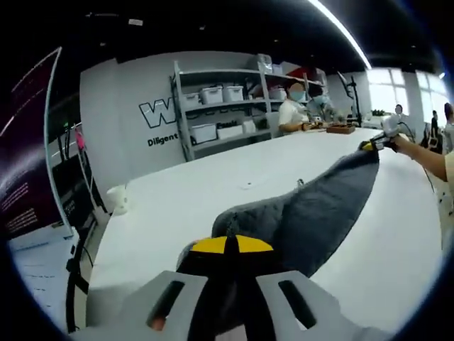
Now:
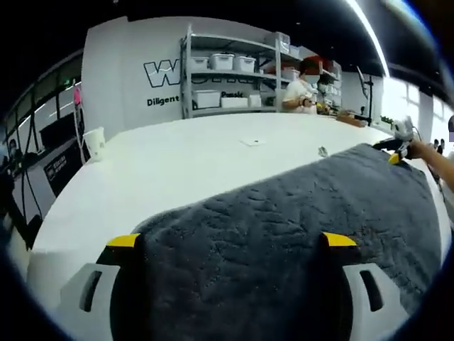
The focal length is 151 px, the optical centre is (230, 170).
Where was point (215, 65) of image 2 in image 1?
[206, 100]
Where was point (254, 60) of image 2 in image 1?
[241, 87]
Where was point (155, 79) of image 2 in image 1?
[152, 120]
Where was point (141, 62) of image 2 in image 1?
[136, 104]
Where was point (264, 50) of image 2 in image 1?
[250, 75]
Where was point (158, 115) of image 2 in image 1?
[160, 154]
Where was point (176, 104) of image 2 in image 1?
[176, 141]
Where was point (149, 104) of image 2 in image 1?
[150, 145]
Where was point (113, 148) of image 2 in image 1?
[132, 199]
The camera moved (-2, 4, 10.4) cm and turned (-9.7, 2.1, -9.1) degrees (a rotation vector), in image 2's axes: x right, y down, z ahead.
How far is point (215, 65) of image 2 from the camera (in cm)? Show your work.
In image 1: (206, 100)
Lens distortion: too large to triangulate
Depth ~ 167.4 cm
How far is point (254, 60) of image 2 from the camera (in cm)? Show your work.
In image 1: (241, 87)
Lens distortion: too large to triangulate
Depth ~ 184.9 cm
